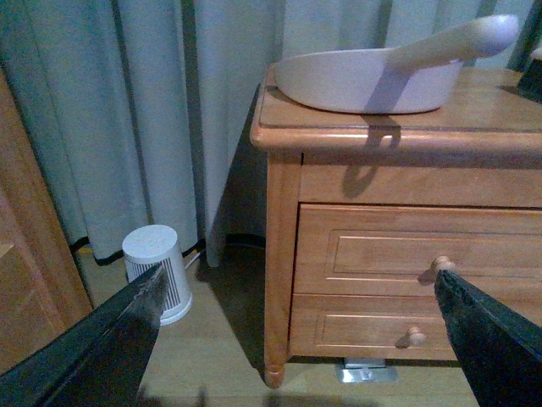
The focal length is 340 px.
Question: Which is the closer of the two, the spot at pixel x=128, y=303 or the pale dustpan @ x=372, y=77? Reply in plain English.
Answer: For the spot at pixel x=128, y=303 versus the pale dustpan @ x=372, y=77, closer to the camera is the spot at pixel x=128, y=303.

Question: Depth estimate for the spot at pixel x=318, y=390, please. Reply in plain English.
Answer: The spot at pixel x=318, y=390 has a depth from the camera of 61.8 cm.

Question: which one closer to camera, the spot at pixel x=372, y=278 or the spot at pixel x=173, y=119? Reply in plain English.
Answer: Weighing the spot at pixel x=372, y=278 against the spot at pixel x=173, y=119 for camera distance, the nearer is the spot at pixel x=372, y=278.

Question: Is it the case that the spot at pixel x=468, y=320 is closer to the camera than the spot at pixel x=317, y=108?
Answer: Yep

Question: How much distance lies between the pale dustpan @ x=372, y=77 and the spot at pixel x=173, y=119, point to point? Reply in plain English.
Answer: Taking depth into account, the pale dustpan @ x=372, y=77 and the spot at pixel x=173, y=119 are 48.8 cm apart.

Question: Work out how far the spot at pixel x=389, y=30 is from the camera's viewpoint. Reply in plain English.
Answer: From the lens, the spot at pixel x=389, y=30 is about 60.7 cm away.

Question: Not the pixel distance, the real one: how far is the spot at pixel x=389, y=30 from the spot at pixel x=128, y=303? Reply in plain English.
Answer: In the real scene, the spot at pixel x=389, y=30 and the spot at pixel x=128, y=303 are separated by 67.6 cm, point to point.

